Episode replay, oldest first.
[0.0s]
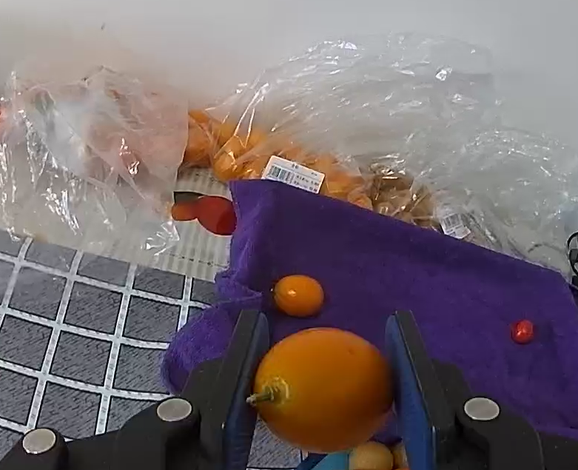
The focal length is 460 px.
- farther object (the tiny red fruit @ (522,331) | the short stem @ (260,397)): the tiny red fruit
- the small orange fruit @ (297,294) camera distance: 32.6 centimetres
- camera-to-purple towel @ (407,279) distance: 40.8 centimetres
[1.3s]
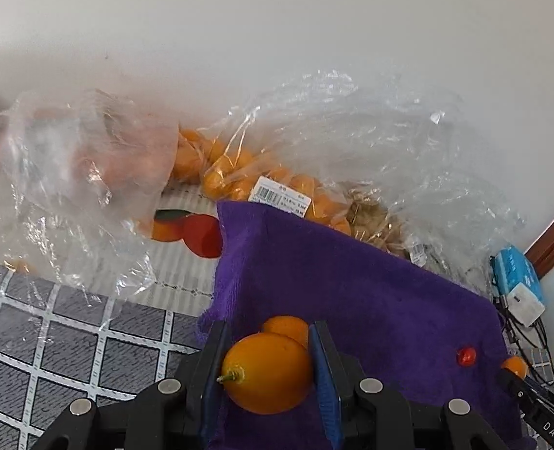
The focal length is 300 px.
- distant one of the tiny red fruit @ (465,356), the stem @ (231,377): the tiny red fruit
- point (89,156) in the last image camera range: 19.7 centimetres
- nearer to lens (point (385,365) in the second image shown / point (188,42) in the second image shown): point (385,365) in the second image shown
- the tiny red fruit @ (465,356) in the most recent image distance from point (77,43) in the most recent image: 57.2 centimetres
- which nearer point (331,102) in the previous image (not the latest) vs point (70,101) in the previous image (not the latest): point (70,101) in the previous image (not the latest)
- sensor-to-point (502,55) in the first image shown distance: 46.3 centimetres
